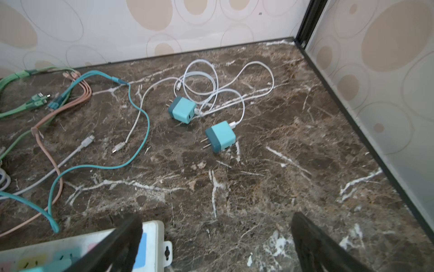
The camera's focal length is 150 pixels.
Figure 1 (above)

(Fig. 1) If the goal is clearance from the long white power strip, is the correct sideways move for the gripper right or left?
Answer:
right
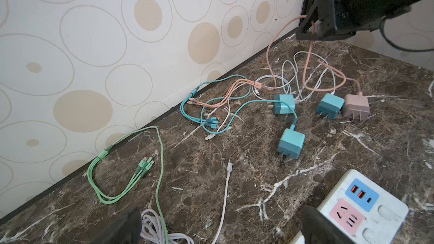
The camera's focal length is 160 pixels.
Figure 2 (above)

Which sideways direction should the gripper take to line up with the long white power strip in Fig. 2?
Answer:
right
